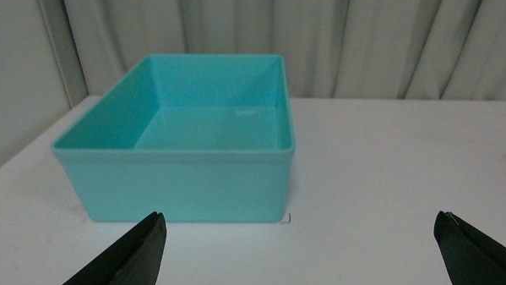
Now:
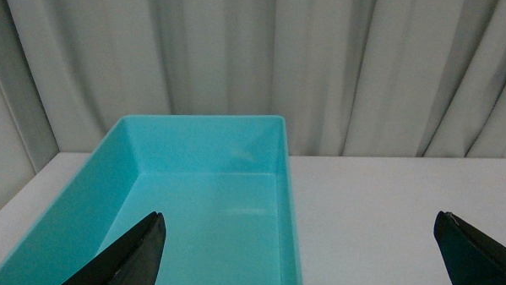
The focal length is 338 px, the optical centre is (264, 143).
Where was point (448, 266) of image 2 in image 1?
on the gripper
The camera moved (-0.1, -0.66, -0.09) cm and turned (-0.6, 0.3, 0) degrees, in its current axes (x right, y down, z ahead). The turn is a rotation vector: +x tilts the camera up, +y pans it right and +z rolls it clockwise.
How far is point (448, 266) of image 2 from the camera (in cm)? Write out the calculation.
Same point in image 1: it moves with the camera, so can't triangulate
Depth ≈ 9.5 cm
